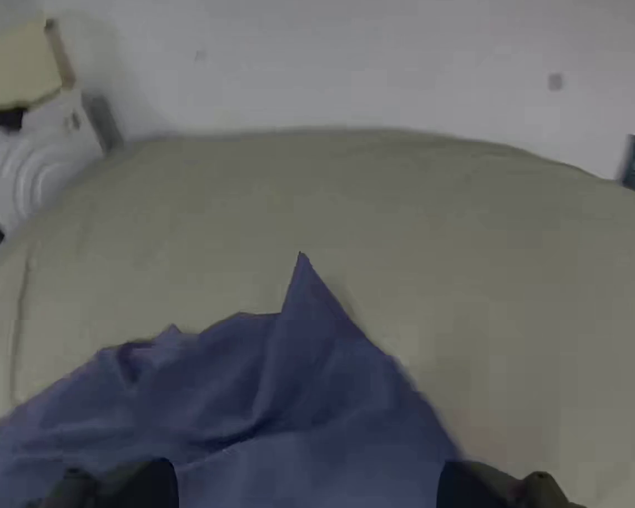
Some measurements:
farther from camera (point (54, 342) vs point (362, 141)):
point (362, 141)
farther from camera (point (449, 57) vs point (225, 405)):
point (449, 57)
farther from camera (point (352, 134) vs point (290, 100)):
point (290, 100)
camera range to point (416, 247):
341 millimetres
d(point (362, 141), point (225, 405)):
562 millimetres
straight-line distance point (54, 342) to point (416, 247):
463 millimetres
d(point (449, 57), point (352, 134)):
306 millimetres
